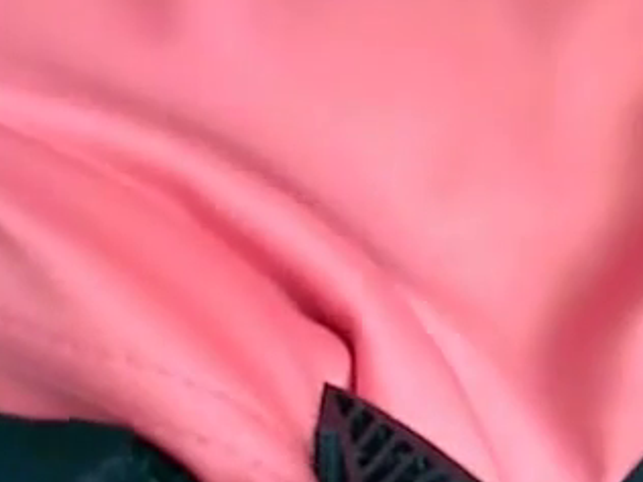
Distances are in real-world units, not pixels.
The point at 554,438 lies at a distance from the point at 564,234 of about 35 mm.
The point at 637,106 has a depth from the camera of 160 mm.
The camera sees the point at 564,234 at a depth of 160 mm.
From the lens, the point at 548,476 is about 155 mm away.
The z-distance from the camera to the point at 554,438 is 156 mm.
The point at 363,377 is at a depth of 139 mm.
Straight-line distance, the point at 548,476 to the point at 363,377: 40 mm.
